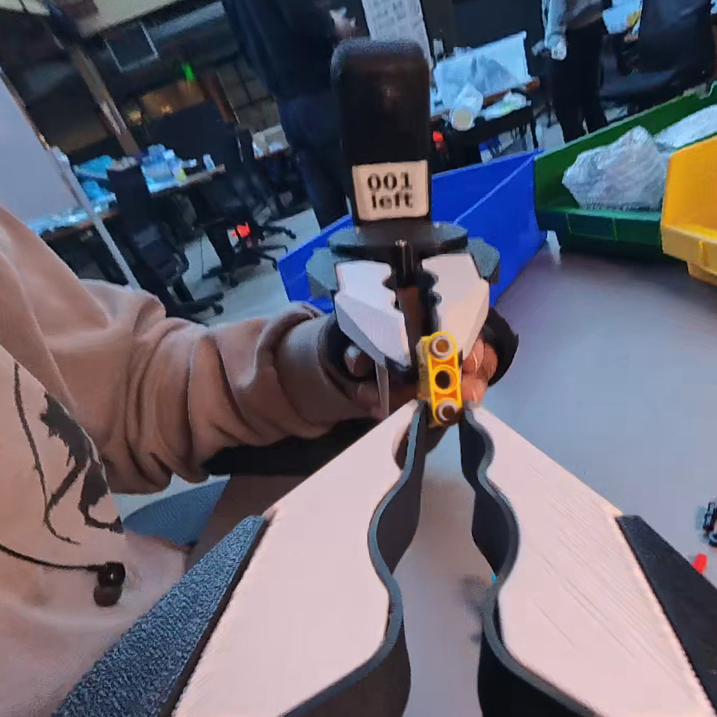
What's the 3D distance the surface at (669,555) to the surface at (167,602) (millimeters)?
76 mm
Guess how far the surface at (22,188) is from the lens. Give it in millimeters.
3040 mm
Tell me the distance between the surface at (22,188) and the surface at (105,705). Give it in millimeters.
3403 mm
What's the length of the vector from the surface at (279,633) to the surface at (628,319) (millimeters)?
448 mm
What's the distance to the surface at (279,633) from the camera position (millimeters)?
71 mm
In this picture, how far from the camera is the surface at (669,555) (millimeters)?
76 mm
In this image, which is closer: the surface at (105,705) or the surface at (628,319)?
the surface at (105,705)
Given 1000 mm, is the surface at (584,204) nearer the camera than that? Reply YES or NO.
YES
